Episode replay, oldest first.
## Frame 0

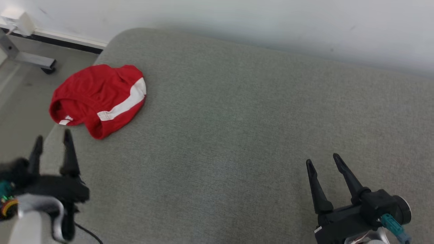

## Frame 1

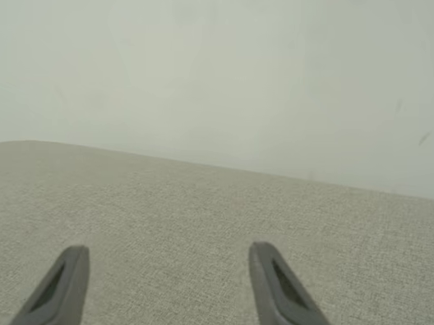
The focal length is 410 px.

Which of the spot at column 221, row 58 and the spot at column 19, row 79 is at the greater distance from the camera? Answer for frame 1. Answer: I think the spot at column 19, row 79.
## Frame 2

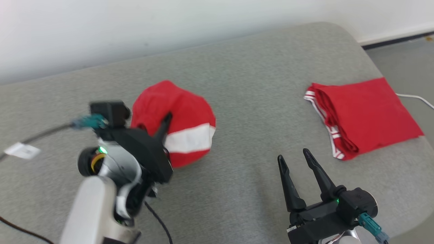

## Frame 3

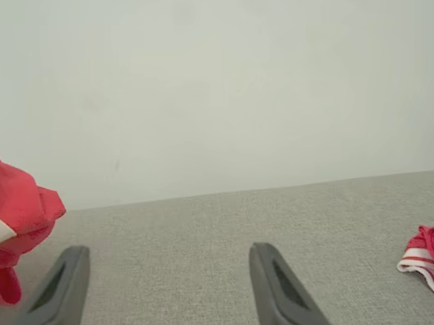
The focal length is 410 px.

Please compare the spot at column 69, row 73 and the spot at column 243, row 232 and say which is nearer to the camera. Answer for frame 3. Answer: The spot at column 243, row 232, it seems.
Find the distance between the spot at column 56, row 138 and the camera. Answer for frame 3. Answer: It's about 59.9 centimeters away.
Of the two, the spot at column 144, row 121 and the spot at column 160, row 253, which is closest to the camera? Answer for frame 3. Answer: The spot at column 160, row 253 is the nearer one.
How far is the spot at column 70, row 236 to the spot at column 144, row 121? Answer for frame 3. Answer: 25.6 centimeters or so.
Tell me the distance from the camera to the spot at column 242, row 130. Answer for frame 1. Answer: Depth: 58.9 centimeters.
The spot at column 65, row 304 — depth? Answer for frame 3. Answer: I'd say 8.5 centimeters.
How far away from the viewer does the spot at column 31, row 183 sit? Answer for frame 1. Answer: Close to 40.0 centimeters.
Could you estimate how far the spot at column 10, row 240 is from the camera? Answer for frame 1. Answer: Estimated at 29.5 centimeters.
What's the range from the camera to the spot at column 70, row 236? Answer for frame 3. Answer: Its depth is about 38.0 centimeters.
